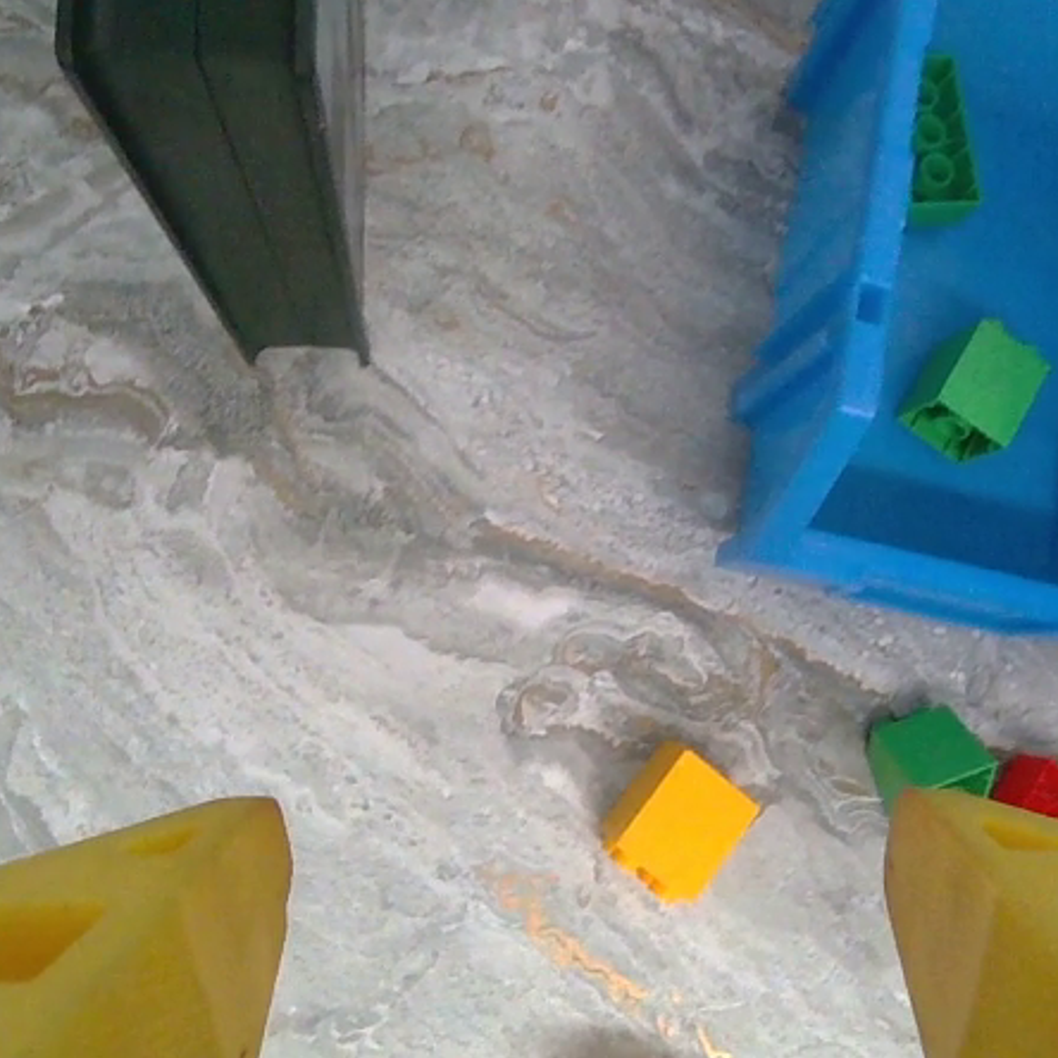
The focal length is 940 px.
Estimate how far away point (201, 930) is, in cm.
7.4
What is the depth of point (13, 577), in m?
0.31
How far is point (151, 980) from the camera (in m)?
0.07
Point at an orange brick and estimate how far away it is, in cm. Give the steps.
Location: (680, 820)
Edges: (637, 875), (718, 772)
Size in pixels = sqrt((718 - 637)**2 + (875 - 772)**2) = 131 px
Real size ~ 4.2 cm
Distance from the camera = focal length * real size / size in pixels = 940 * 4.2 / 131 = 30.1 cm
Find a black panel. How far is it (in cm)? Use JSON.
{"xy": [225, 113], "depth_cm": 18.4}
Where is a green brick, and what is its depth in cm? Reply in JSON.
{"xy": [930, 749], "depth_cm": 32.6}
